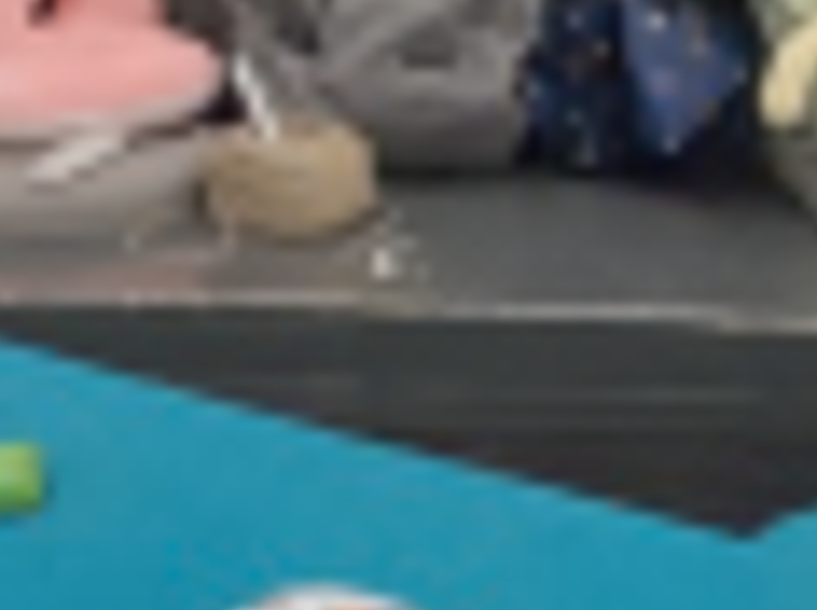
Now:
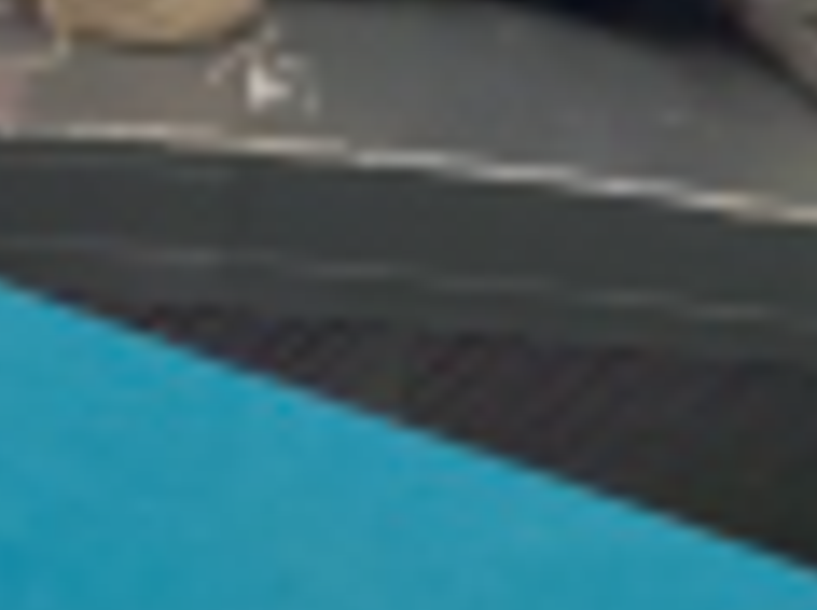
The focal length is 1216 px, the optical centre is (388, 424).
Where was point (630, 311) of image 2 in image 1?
[657, 405]
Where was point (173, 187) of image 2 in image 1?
[321, 338]
